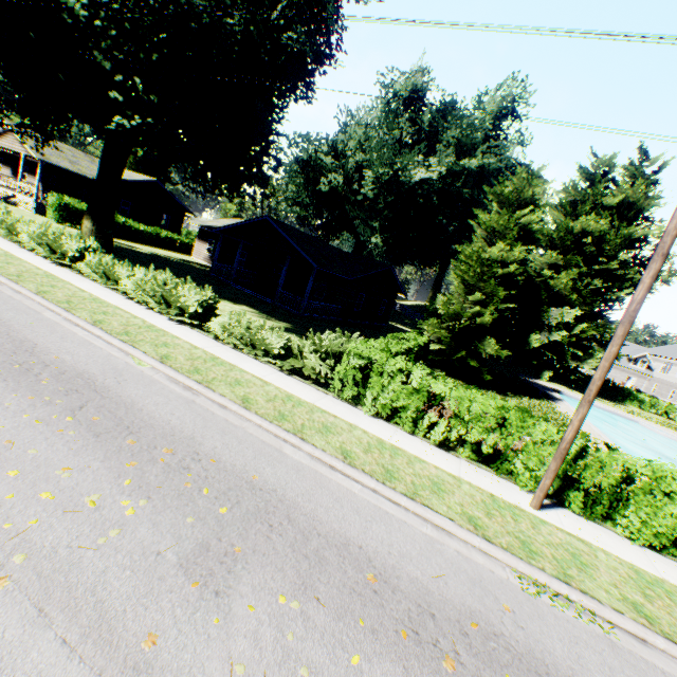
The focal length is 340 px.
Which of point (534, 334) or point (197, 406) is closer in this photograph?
point (197, 406)

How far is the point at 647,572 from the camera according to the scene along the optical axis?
657 cm

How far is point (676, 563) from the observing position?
7.32 meters

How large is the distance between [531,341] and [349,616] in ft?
119

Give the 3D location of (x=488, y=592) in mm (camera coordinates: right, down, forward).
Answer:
(2157, 3667, 4879)

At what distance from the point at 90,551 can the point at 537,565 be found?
6507 mm

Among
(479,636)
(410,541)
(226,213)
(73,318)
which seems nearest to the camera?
(479,636)

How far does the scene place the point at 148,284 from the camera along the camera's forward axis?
1246 cm

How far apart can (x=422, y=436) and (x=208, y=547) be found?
6933 mm

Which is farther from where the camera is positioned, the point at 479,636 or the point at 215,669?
the point at 479,636

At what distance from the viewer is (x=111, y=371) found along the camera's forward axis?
7.41m

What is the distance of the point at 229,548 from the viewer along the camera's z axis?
164 inches

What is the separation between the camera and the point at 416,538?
548cm

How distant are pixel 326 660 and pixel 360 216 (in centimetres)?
3812

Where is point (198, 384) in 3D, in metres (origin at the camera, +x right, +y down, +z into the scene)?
(-3.29, 1.08, 7.96)

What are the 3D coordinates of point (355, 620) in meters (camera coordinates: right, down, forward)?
(0.20, 3.18, 3.82)

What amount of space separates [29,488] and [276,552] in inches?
121

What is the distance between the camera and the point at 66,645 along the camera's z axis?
2791 millimetres

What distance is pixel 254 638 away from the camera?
10.8 feet

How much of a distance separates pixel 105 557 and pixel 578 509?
9.25 m

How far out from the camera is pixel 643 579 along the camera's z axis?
249 inches

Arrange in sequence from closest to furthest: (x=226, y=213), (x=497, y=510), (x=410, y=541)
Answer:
(x=410, y=541) < (x=497, y=510) < (x=226, y=213)

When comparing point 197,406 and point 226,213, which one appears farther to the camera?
point 226,213
